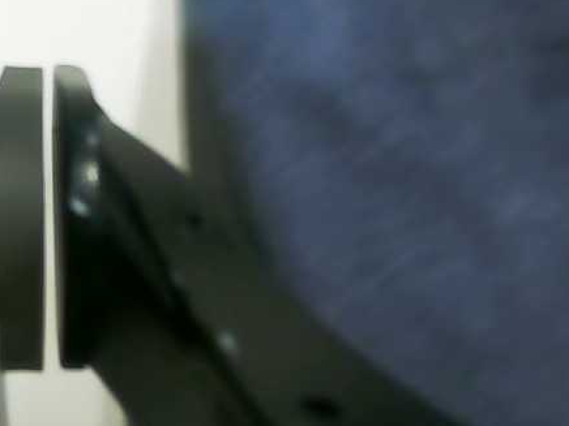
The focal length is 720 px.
distance from camera to the surface at [171, 216]: 8.2 cm
3D distance between the surface at [383, 408] and the surface at [205, 370]: 1.5 cm
the surface at [50, 12] depth estimate: 13.5 cm
the surface at [50, 12] to the surface at [171, 216] straight line: 7.5 cm
estimated depth of the surface at [383, 408]: 6.3 cm
depth at the surface at [205, 370]: 6.8 cm
